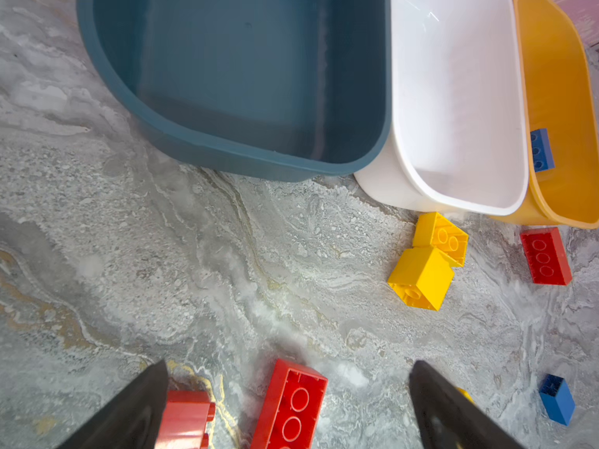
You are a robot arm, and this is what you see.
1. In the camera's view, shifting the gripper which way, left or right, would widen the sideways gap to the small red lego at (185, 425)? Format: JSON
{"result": "right"}
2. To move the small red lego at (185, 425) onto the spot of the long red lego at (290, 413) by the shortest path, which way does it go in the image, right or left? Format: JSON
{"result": "right"}
